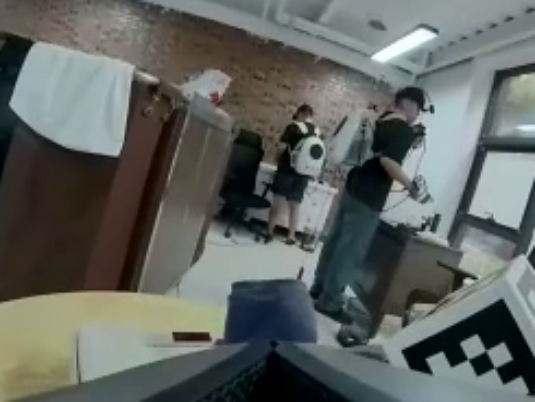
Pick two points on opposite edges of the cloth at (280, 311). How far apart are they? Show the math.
Actual size ≈ 6.7 cm
Opposite edges: (228, 311), (315, 311)
Apparent size = 315 − 228 = 87 px
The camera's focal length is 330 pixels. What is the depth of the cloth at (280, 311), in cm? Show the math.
Distance = focal length × actual size ÷ apparent size = 330 × 6.7 ÷ 87 = 25.4 cm
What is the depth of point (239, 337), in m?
0.233
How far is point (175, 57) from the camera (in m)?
4.032
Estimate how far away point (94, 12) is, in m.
3.841
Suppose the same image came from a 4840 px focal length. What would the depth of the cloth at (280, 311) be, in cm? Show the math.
Distance = focal length × actual size ÷ apparent size = 4840 × 6.7 ÷ 87 = 372.7 cm
